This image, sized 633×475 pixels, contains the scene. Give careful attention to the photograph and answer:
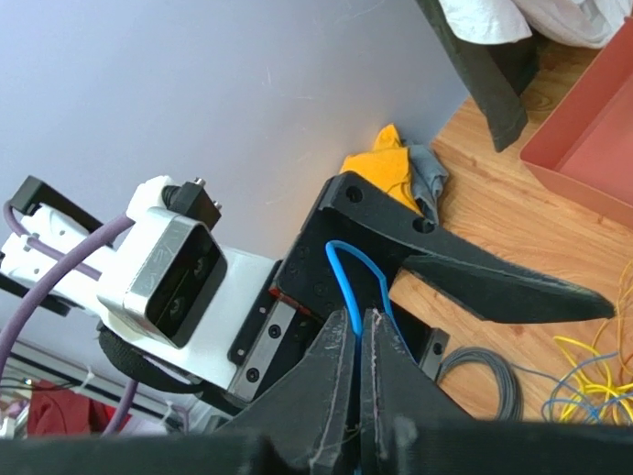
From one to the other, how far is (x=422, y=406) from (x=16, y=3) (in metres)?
0.77

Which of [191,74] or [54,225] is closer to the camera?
[54,225]

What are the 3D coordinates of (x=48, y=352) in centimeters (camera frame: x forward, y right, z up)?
(84.6, -37.4, -16.1)

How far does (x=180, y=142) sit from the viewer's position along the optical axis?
82.0 cm

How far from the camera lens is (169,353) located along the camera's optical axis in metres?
0.26

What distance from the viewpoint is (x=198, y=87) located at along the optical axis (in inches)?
31.50

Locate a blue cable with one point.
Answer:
(346, 291)

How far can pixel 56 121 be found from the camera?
75.6 centimetres

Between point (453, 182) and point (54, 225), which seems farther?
point (453, 182)

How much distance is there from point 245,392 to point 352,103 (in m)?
0.70

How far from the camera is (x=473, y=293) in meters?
0.26

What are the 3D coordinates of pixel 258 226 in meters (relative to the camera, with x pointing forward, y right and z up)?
(0.910, -0.087, 0.016)

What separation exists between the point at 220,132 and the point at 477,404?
19.65 inches

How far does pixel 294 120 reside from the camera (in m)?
0.86

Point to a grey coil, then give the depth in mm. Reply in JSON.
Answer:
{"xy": [480, 376], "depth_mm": 602}

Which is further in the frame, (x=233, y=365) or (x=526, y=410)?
(x=526, y=410)

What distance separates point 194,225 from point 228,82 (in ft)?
2.05

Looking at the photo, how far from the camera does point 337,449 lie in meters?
0.07

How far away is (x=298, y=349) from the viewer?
25.9 centimetres
